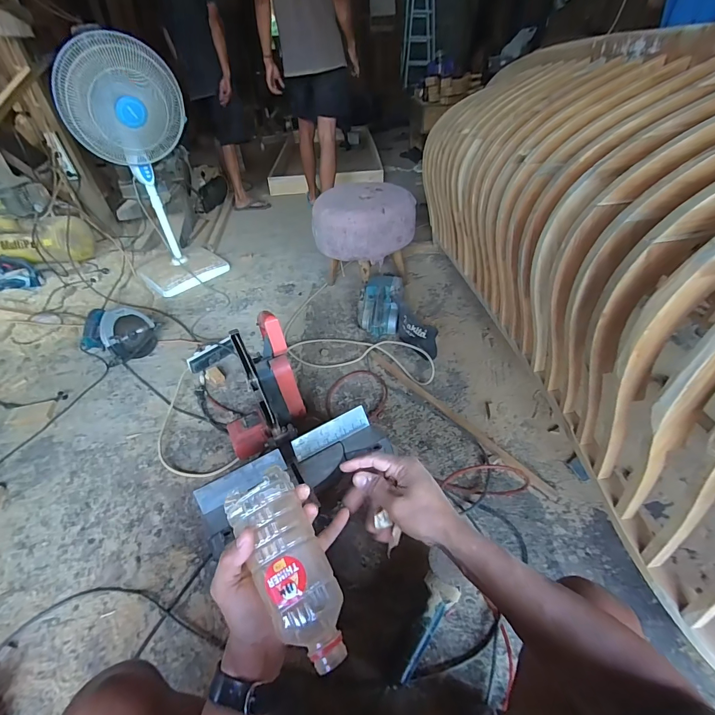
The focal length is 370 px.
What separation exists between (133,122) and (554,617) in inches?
71.71

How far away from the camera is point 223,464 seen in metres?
1.087

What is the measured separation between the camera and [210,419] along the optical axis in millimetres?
1207

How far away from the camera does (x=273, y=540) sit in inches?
13.34

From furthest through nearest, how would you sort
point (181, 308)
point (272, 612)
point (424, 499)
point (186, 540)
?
point (181, 308), point (186, 540), point (424, 499), point (272, 612)

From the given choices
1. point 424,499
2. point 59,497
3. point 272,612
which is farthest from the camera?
point 59,497

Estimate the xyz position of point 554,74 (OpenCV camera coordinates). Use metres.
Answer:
(0.575, -0.824, 1.084)

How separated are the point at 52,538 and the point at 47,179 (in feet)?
5.959

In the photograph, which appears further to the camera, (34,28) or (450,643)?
(34,28)

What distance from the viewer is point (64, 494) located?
3.369ft

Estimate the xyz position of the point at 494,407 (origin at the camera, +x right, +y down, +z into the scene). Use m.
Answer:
(0.430, 0.156, 1.169)

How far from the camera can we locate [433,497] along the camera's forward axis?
0.414 m

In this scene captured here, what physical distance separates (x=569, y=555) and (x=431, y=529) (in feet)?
2.091

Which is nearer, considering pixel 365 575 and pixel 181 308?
pixel 365 575

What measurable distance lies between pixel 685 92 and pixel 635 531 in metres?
0.794

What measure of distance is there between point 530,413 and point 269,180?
2.379 meters

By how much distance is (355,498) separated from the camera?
45.9 centimetres

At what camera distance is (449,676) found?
68.6 centimetres

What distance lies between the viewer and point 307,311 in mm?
1640

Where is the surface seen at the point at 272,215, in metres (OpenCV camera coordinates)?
(-0.548, -0.913, 2.395)

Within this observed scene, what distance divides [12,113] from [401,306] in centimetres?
207.9

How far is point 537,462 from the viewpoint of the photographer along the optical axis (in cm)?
100.7

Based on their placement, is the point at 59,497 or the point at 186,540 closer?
the point at 186,540
